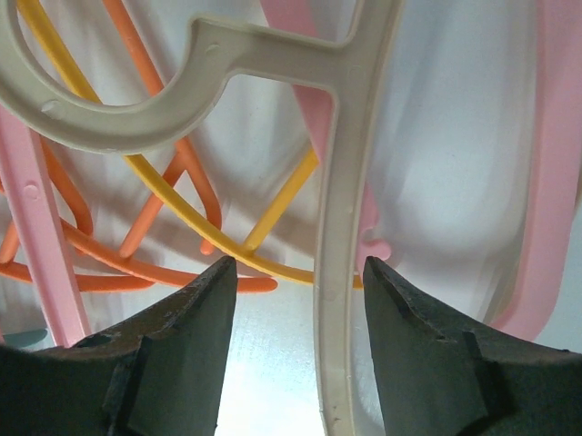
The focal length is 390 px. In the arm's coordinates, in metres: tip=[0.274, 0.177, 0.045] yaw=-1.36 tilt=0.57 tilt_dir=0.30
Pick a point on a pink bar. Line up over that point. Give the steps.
Pink bar: at (15, 141)
Where the gripper would land: (305, 228)
Offset right in the picture ≈ -0.111 m
Offset up in the picture ≈ 0.043 m
Picture right, in the arm's axes = (cos(yaw), sin(yaw)) = (cos(-1.36), sin(-1.36)) = (0.209, -0.978)
Picture up, in the arm's axes = (-sin(yaw), cos(yaw)) = (0.978, 0.209)
Move = offset right × picture right + offset up × picture up = -0.111 × (0.209, -0.978) + 0.043 × (0.978, 0.209) = (0.019, 0.118) m
Goal = tip + move = (0.274, 0.177) + (0.019, 0.118) = (0.293, 0.295) m
Length of the move = √(0.019² + 0.118²) = 0.120 m
Lined up before the move (within 0.02 m)? 0.120 ≥ 0.02, so no
